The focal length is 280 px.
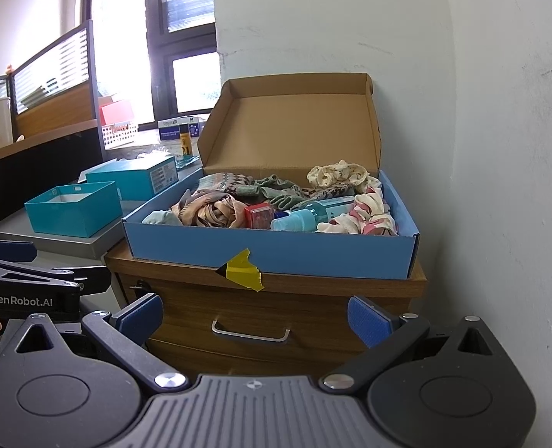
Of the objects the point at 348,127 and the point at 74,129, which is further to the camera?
the point at 74,129

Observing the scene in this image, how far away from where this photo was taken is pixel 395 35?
0.51m

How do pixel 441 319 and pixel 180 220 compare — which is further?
pixel 441 319

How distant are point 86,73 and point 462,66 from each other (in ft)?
3.34

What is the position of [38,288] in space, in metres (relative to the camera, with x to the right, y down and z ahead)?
(-0.114, 0.031, 0.100)

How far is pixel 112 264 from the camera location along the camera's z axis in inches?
13.31

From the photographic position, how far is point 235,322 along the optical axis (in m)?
0.35

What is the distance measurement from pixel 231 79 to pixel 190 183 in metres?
0.31

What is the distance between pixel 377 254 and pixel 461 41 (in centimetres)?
55.2

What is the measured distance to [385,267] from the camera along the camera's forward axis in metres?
0.27

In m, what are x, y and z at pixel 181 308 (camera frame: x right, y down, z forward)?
(-0.125, 0.113, 0.356)

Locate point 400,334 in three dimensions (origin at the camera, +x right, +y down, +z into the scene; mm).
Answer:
(38, 33, 75)

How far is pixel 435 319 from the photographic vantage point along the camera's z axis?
0.64m

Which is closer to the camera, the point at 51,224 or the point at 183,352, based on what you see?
the point at 51,224

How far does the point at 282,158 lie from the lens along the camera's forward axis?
1.650ft

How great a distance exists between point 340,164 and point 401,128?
0.27m

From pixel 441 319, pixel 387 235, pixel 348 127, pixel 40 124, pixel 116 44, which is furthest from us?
pixel 116 44

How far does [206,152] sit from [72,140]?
47.3 cm

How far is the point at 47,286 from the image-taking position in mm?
106

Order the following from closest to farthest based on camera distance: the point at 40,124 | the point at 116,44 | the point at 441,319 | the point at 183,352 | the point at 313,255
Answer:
1. the point at 313,255
2. the point at 183,352
3. the point at 441,319
4. the point at 40,124
5. the point at 116,44

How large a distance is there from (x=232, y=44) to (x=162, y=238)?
21.32 inches

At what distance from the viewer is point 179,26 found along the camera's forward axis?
4.520ft

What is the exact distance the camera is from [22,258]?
0.597ft
